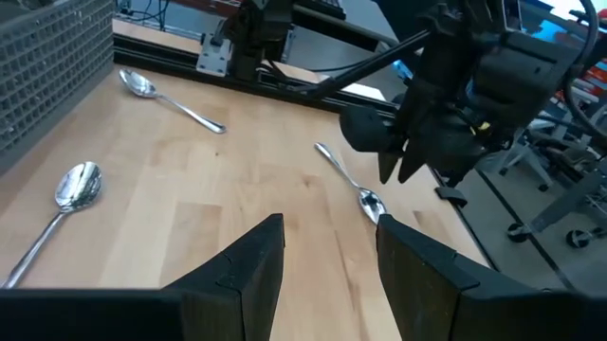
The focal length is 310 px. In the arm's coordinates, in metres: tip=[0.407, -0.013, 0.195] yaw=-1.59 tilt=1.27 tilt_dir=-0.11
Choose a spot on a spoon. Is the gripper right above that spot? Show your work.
Spoon: at (348, 180)
Spot straight below the gripper: below the image
Offset right in the image ≈ 0.114 m
Offset up in the image ≈ 0.293 m
Image right, in the arm's axes = (cos(yaw), sin(yaw)) = (cos(-1.59), sin(-1.59)) = (-0.019, -1.000)
Image up, in the arm's axes = (-sin(yaw), cos(yaw)) = (1.000, -0.019)
Move = offset right * image right + offset up * image up = 0.114 * (-0.019, -1.000) + 0.293 * (1.000, -0.019) = (0.291, -0.120) m
Goal = tip + move = (0.407, -0.013) + (0.291, -0.120) = (0.698, -0.133) m
Distance to move = sqrt(0.291^2 + (-0.120)^2) = 0.315 m
Lined up (within 0.02 m)? 0.315 >= 0.02, so no
